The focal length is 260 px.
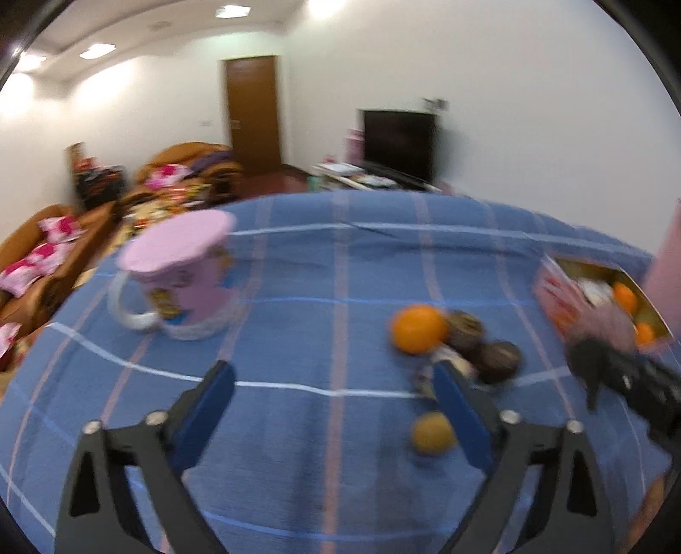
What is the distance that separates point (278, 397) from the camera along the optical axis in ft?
0.507

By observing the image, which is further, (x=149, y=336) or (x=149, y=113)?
(x=149, y=113)

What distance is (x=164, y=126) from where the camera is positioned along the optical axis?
2.607 metres

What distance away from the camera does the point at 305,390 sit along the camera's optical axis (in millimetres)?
159

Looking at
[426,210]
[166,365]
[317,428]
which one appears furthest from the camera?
[426,210]

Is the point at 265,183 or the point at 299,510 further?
the point at 265,183

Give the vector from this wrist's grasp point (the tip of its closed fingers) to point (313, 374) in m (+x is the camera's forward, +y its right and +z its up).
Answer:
(0.039, -0.013, -0.021)

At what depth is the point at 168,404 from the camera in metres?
0.144

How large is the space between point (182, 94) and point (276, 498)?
4.338 meters

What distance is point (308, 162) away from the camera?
3.201m

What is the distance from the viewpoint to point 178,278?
15.7 cm

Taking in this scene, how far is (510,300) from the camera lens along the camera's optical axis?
0.225 metres

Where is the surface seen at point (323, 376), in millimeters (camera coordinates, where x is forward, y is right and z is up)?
(169, -6, -57)

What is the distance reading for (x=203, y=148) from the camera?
2842 millimetres

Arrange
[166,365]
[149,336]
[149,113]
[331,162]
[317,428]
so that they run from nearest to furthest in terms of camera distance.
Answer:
[317,428]
[166,365]
[149,336]
[331,162]
[149,113]

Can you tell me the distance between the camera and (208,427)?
0.246 ft

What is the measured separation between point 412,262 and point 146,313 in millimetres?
272

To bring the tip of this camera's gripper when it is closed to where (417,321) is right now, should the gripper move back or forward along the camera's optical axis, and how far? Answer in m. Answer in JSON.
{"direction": "forward", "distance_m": 0.044}

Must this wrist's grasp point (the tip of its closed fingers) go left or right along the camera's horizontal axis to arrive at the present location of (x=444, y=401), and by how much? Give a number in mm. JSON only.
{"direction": "right", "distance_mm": 45}

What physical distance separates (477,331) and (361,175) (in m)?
1.850

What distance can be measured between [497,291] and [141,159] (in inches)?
168.90

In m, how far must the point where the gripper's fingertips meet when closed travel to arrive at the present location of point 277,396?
0.054

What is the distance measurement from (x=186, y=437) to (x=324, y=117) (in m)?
3.119

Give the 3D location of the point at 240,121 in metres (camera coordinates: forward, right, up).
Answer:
(3.151, -1.396, 2.570)

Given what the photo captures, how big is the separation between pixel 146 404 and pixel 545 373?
312 mm

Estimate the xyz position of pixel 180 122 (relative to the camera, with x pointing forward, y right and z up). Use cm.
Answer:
(270.3, -221.3, 243.8)

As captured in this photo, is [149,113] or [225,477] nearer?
[225,477]
